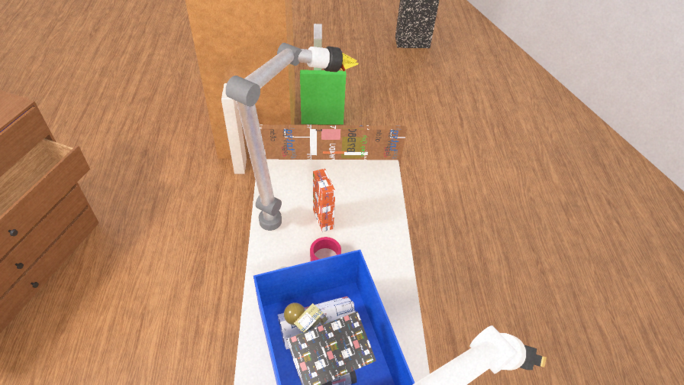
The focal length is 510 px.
Q: If you measured from the camera, how much farther would the box located at (x=324, y=199) be than the ball located at (x=293, y=312), in m? Leave out the unit.
A: 0.24
Q: Compute the depth of the book located at (x=330, y=350) in camera coordinates. Measure in m. Leave out the unit.
A: 1.22
Q: Checking: how far is point (x=242, y=327) from my camera right now, in m? Leave out the unit.
A: 1.43
Q: Check which of point (x=327, y=211) and point (x=474, y=332) is farther from the camera.
A: point (x=474, y=332)
Q: Which has more distance from the camera: point (x=264, y=279) or point (x=281, y=221)?
A: point (x=281, y=221)
Q: Please compute the straight-line distance between the box located at (x=324, y=199) and point (x=242, y=327). Measure in m. Leave out the unit.
A: 0.43
Q: Check if point (x=389, y=367) is closer to camera than point (x=433, y=348). (yes/no)
A: yes
